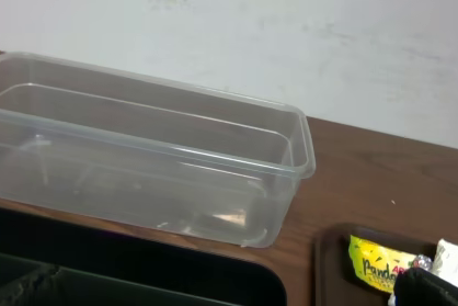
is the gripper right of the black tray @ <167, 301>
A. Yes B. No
A. Yes
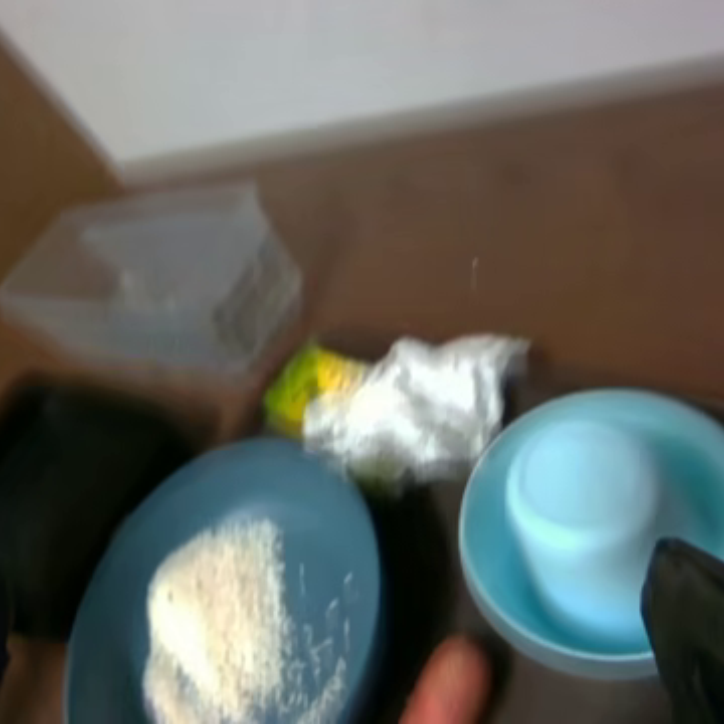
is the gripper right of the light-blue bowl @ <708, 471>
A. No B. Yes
A. No
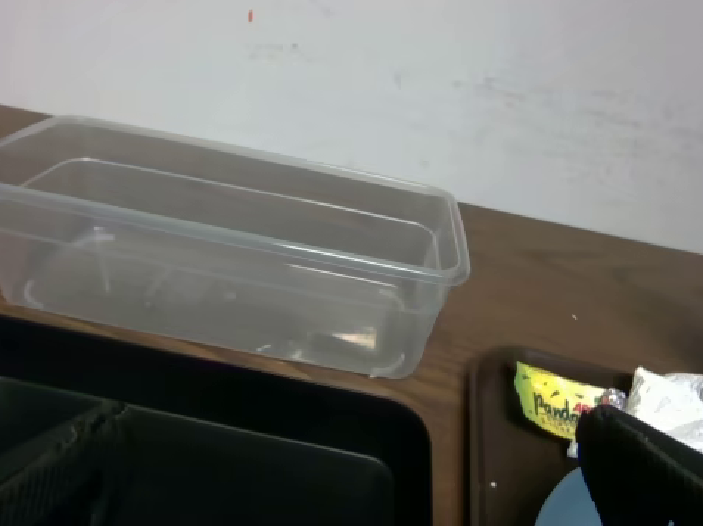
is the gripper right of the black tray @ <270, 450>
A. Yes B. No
A. Yes
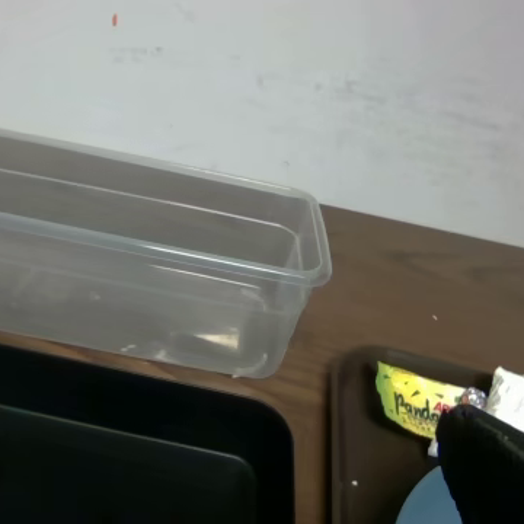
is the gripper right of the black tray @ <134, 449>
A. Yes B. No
A. Yes
